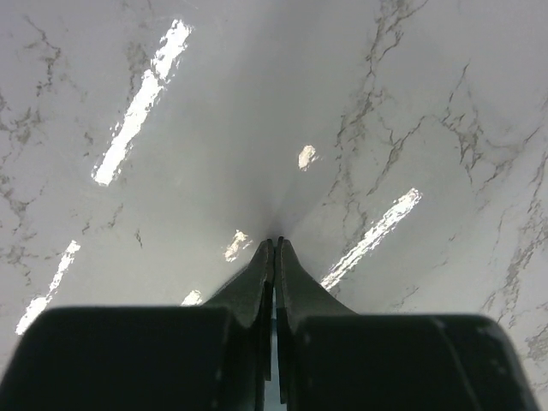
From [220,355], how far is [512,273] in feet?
0.650

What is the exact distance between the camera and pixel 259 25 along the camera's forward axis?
10.8cm

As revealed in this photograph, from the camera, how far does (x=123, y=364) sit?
0.100 ft

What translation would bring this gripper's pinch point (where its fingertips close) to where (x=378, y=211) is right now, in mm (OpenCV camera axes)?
(46, -16, 1)

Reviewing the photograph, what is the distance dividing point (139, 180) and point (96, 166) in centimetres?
1.6

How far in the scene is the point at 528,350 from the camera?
0.717ft

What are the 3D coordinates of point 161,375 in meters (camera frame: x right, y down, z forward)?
(-0.011, 0.015, 0.030)

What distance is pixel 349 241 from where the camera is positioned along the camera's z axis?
0.514ft

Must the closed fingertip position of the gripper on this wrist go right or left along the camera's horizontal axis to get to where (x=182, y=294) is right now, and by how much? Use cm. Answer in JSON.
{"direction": "left", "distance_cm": 4.5}

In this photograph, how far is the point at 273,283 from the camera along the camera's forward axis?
9.9 centimetres

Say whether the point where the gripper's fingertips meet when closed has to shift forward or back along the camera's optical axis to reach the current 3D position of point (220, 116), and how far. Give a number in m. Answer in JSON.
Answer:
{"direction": "back", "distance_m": 0.028}

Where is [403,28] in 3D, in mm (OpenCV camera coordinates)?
(42, -60, 113)

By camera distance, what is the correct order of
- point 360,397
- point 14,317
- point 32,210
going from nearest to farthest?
point 360,397 → point 32,210 → point 14,317

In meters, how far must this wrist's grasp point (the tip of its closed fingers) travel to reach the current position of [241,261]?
0.018

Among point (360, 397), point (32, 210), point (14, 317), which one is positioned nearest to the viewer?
point (360, 397)

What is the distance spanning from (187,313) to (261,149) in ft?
0.331

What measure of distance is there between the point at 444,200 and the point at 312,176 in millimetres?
63

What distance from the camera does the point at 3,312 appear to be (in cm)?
15.7

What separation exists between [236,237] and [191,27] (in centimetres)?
8.3

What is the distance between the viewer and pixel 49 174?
0.126 m

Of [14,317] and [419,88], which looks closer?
[419,88]

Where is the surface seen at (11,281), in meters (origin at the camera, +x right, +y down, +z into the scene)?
(-0.120, 0.033, 0.149)

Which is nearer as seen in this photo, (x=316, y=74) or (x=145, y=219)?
(x=316, y=74)

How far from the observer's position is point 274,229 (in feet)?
0.489

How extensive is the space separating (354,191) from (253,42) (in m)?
0.071

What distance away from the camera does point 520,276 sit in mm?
181

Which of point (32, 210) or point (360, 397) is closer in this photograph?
point (360, 397)
